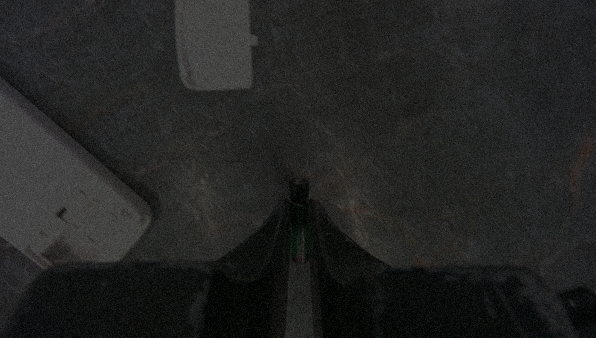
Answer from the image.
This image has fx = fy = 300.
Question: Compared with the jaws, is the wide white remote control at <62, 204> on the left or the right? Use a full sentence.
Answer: With the gripper as reference, the wide white remote control at <62, 204> sits to the left.

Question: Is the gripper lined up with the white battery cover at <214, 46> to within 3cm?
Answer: Nope

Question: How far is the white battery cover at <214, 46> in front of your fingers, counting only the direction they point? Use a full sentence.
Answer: Measured along the approach axis, the fingertips are short of the white battery cover at <214, 46> by 7cm.

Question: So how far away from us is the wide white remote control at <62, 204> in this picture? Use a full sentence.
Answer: From the lens, the wide white remote control at <62, 204> is about 14cm away.

